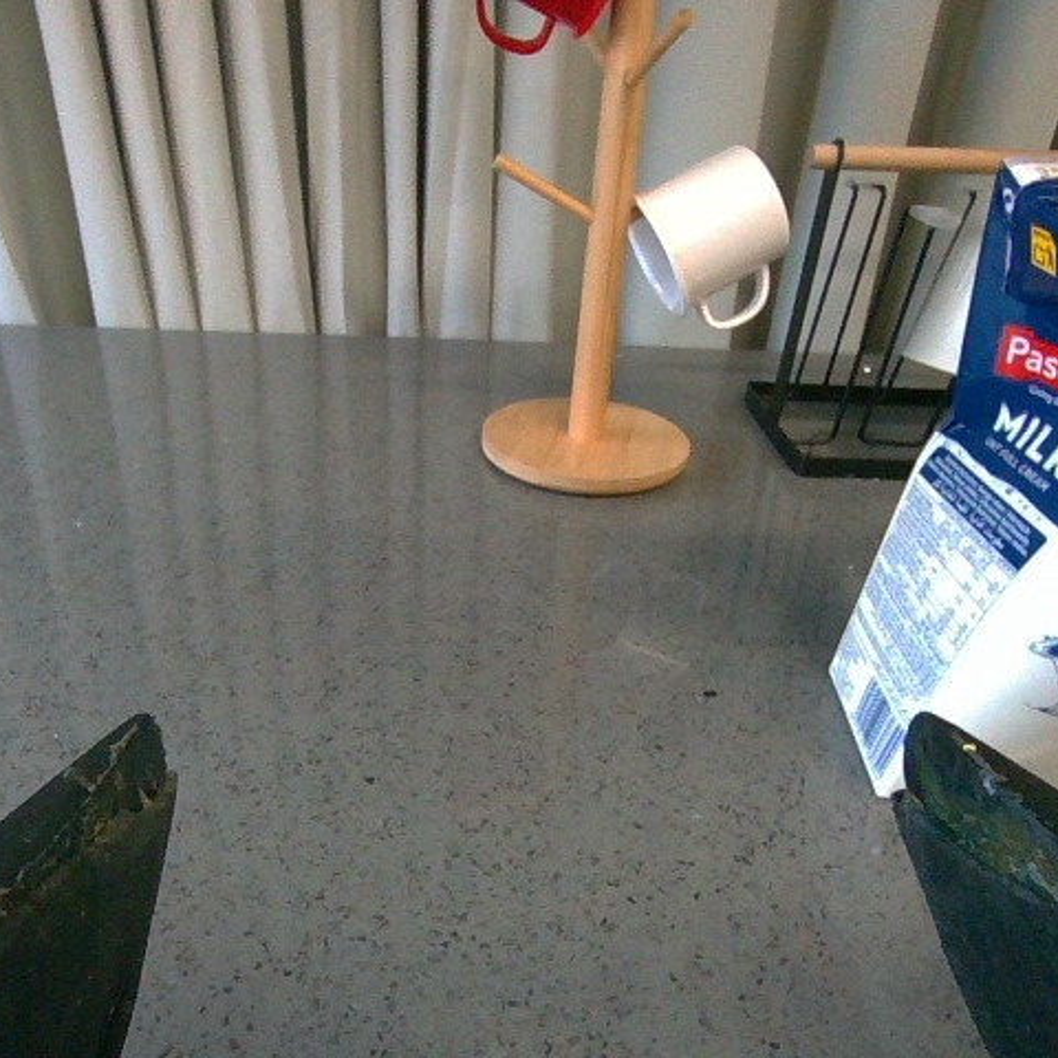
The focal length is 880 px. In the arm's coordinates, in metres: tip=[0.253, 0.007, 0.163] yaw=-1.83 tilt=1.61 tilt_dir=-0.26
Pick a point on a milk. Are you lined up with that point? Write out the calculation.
Milk: at (1026, 508)
Where the gripper would land if lowered straight down: below the picture
Gap right in the picture ~ 0.162 m
Gap up in the picture ~ 0.149 m
Picture right, in the arm's axes = (cos(yaw), sin(yaw)) = (cos(-1.83), sin(-1.83)) = (-0.256, -0.967)
Picture up, in the arm's axes = (-sin(yaw), cos(yaw)) = (0.967, -0.256)
Move = gap right * picture right + gap up * picture up = 0.162 * (-0.256, -0.967) + 0.149 * (0.967, -0.256) = (0.103, -0.195) m
New position = tip + move = (0.253, 0.007) + (0.103, -0.195) = (0.356, -0.188) m
Length of the move = sqrt(0.103**2 + (-0.195)**2) = 0.221 m
Lined up (within 0.02 m)? 0.221 >= 0.02, so no
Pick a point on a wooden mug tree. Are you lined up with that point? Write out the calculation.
Wooden mug tree: at (596, 245)
Where the gripper would land if lowered straight down: below the picture
Gap right in the picture ~ 0.075 m
Gap up in the picture ~ 0.414 m
Picture right, in the arm's axes = (cos(yaw), sin(yaw)) = (cos(-1.83), sin(-1.83)) = (-0.256, -0.967)
Picture up, in the arm's axes = (-sin(yaw), cos(yaw)) = (0.967, -0.256)
Move = gap right * picture right + gap up * picture up = 0.075 * (-0.256, -0.967) + 0.414 * (0.967, -0.256) = (0.381, -0.179) m
New position = tip + move = (0.253, 0.007) + (0.381, -0.179) = (0.634, -0.172) m
Length of the move = sqrt(0.381**2 + (-0.179)**2) = 0.421 m
Lined up (within 0.02 m)? 0.421 >= 0.02, so no
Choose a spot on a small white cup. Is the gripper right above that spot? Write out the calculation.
Small white cup: at (710, 228)
Where the gripper would land if lowered straight down: below the picture
Gap right in the picture ~ 0.132 m
Gap up in the picture ~ 0.399 m
Picture right, in the arm's axes = (cos(yaw), sin(yaw)) = (cos(-1.83), sin(-1.83)) = (-0.256, -0.967)
Picture up, in the arm's axes = (-sin(yaw), cos(yaw)) = (0.967, -0.256)
Move = gap right * picture right + gap up * picture up = 0.132 * (-0.256, -0.967) + 0.399 * (0.967, -0.256) = (0.352, -0.230) m
New position = tip + move = (0.253, 0.007) + (0.352, -0.230) = (0.605, -0.223) m
Length of the move = sqrt(0.352**2 + (-0.230)**2) = 0.420 m
Lined up (within 0.02 m)? 0.420 >= 0.02, so no
